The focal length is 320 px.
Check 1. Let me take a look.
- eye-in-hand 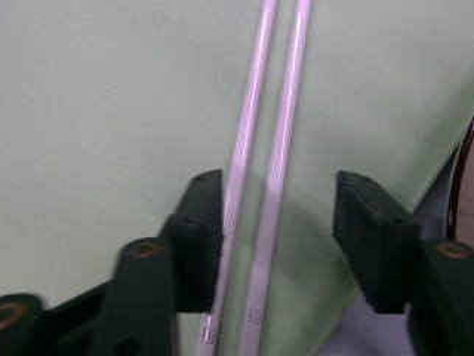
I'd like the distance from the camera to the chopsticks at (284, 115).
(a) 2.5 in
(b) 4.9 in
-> b
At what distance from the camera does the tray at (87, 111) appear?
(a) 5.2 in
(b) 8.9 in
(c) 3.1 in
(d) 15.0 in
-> a
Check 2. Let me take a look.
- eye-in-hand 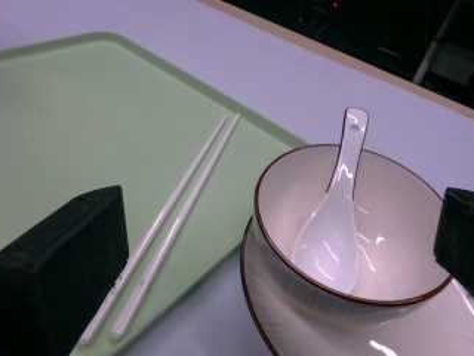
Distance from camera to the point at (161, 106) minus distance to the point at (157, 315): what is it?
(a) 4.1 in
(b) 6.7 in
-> b
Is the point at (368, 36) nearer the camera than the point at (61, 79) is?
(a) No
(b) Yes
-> a
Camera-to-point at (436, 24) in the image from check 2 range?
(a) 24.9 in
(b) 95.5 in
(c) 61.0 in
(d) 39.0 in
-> c
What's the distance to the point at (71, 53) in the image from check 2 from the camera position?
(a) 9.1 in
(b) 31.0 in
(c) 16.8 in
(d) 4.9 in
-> c
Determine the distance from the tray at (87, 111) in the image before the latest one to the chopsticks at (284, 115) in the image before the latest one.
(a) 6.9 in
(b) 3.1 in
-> b
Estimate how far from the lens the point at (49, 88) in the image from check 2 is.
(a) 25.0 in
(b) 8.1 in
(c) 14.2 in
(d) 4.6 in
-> c
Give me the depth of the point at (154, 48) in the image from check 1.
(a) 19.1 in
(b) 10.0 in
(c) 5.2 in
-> c
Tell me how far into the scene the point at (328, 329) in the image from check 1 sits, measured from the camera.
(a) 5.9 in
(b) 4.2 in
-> b
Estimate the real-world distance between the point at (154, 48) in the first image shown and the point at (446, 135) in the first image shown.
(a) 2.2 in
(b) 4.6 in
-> b
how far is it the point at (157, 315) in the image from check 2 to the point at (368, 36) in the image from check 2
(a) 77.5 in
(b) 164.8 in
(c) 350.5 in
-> a
